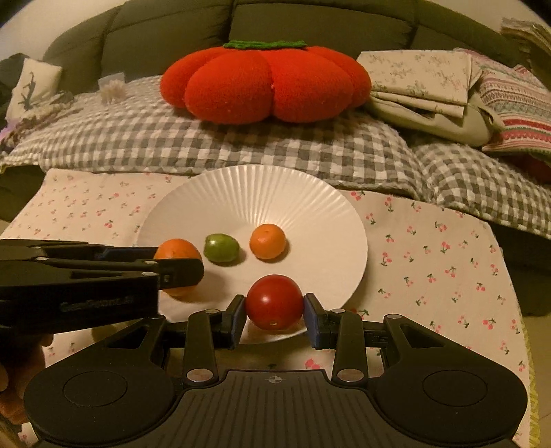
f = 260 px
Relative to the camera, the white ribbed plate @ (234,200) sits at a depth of 28.8 cm.
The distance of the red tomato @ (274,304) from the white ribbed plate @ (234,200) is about 18.1 cm.
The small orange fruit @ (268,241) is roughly 3.6 cm across.
